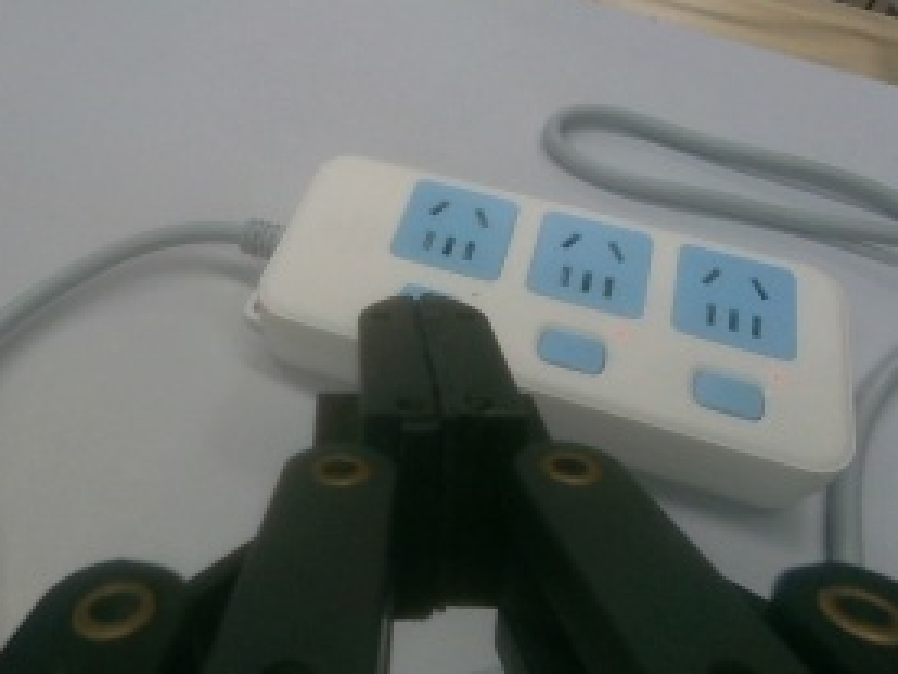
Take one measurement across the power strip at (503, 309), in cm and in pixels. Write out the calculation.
Actual size ≈ 16.3 cm
Opposite edges: (279, 248), (850, 404)
Size in the image = √((850 − 279)² + (404 − 248)²) = 592 px
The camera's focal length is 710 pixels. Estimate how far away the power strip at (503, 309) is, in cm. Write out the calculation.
Distance from the camera = focal length × actual size / size in the image = 710 × 16.3 / 592 = 19.5 cm
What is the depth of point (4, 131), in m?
0.289
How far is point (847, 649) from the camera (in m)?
0.051
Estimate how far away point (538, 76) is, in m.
0.307
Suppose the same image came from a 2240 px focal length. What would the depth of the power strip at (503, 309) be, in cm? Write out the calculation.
Distance from the camera = focal length × actual size / size in the image = 2240 × 16.3 / 592 = 61.7 cm
